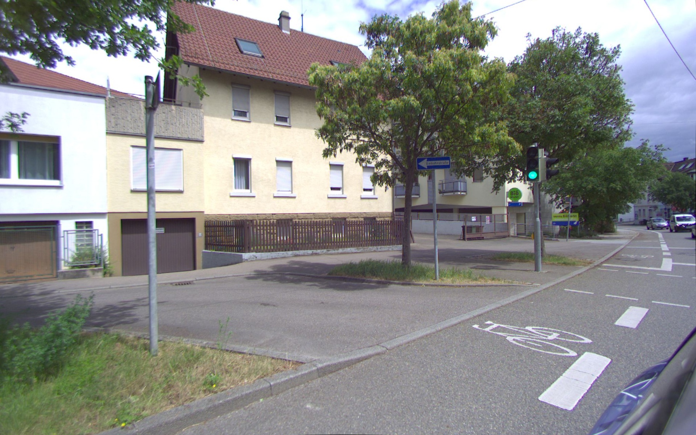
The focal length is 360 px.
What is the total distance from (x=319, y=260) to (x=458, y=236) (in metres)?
15.2

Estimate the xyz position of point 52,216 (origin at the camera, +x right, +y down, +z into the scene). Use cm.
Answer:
(-957, 11, 1183)

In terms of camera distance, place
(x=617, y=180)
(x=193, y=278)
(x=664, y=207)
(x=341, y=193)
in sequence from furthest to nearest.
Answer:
(x=664, y=207)
(x=617, y=180)
(x=341, y=193)
(x=193, y=278)

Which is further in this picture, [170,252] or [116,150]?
[170,252]

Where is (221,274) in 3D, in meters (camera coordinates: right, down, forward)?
(-3.54, 1.70, 10.47)

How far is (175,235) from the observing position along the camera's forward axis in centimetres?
1400

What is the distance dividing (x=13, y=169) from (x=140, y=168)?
140 inches

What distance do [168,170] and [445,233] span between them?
19.5 metres

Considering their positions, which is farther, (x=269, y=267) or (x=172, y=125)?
(x=172, y=125)

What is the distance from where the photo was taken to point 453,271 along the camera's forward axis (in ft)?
28.8

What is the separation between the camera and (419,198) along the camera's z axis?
110 ft

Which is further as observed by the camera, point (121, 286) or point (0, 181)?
point (0, 181)

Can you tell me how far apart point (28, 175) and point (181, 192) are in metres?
4.62

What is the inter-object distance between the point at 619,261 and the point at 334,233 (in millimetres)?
9747

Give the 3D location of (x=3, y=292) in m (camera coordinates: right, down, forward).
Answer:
(-7.76, 1.75, 8.22)

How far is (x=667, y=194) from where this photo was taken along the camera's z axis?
2488 inches

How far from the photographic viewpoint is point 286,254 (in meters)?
13.5

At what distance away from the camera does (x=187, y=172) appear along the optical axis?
14.0m

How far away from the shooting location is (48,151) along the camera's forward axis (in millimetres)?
12152

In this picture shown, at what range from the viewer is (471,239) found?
22.5 metres

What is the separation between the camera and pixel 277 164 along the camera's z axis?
1652 cm

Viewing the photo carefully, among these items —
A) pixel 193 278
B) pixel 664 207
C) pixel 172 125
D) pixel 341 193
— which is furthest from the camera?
pixel 664 207

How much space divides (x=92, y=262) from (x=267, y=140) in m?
8.02
